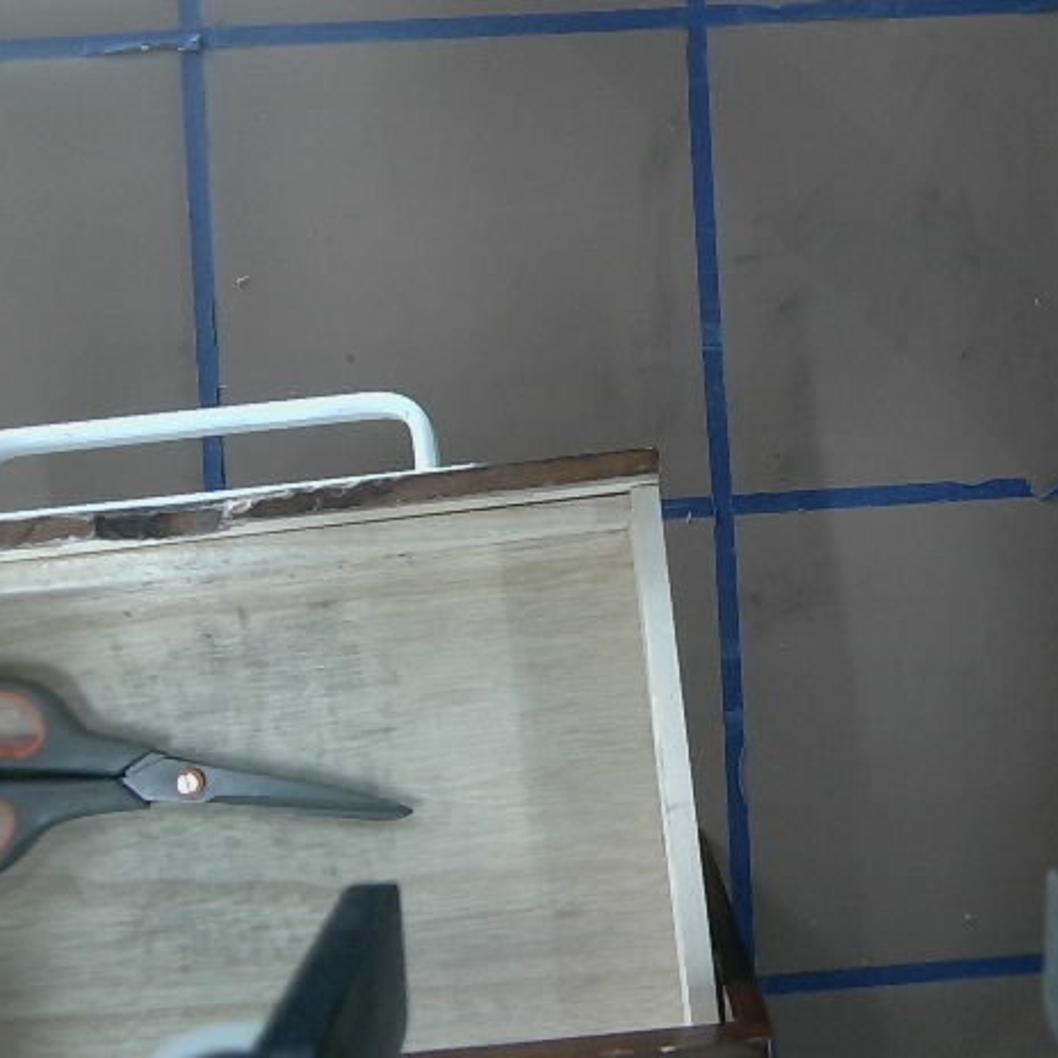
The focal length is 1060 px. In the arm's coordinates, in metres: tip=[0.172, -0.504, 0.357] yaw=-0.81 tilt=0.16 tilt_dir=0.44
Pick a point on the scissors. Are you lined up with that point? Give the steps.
Scissors: at (23, 767)
Spot straight below the gripper: (652, 712)
Error right in the image ≈ -0.225 m
Error up in the image ≈ -0.019 m
Image right, in the arm's axes = (cos(yaw), sin(yaw)) = (cos(-0.81), sin(-0.81)) = (0.689, -0.724)
Image up, in the arm's axes = (-sin(yaw), cos(yaw)) = (0.724, 0.689)
Move = error right × image right + error up × image up = -0.225 × (0.689, -0.724) + (-0.019) × (0.724, 0.689) = (-0.169, 0.150) m
Goal = tip + move = (0.172, -0.504) + (-0.169, 0.150) = (0.003, -0.354) m
Distance to move = √((-0.169)² + 0.150²) = 0.226 m
Lined up (within 0.02 m)? 0.226 ≥ 0.02, so no
